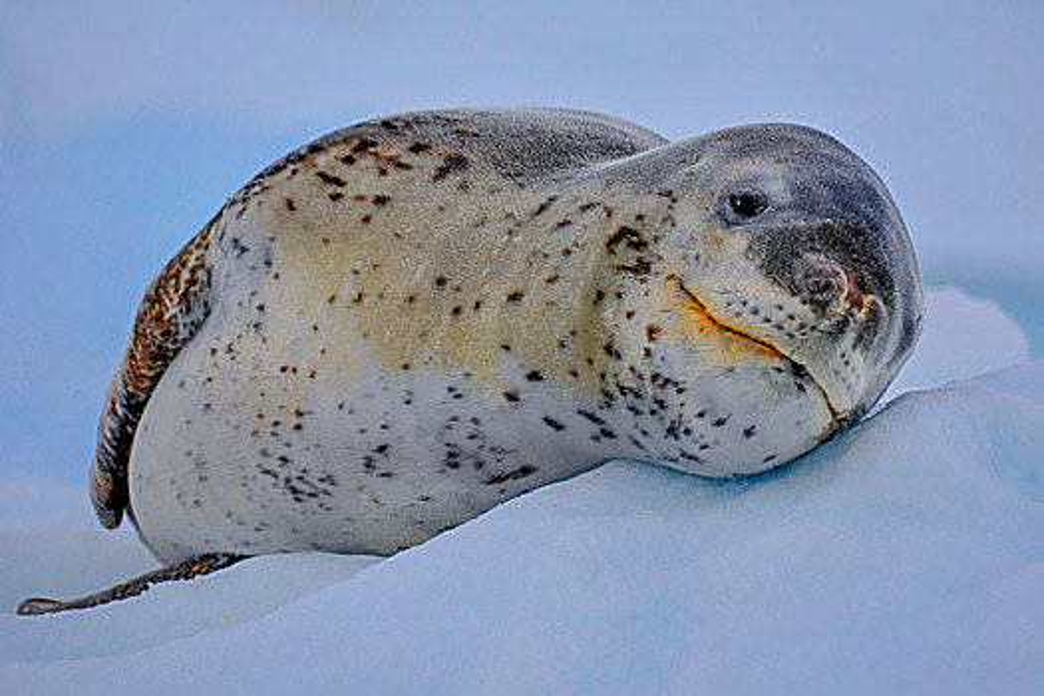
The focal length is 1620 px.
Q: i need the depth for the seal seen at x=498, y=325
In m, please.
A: 2.28 m.
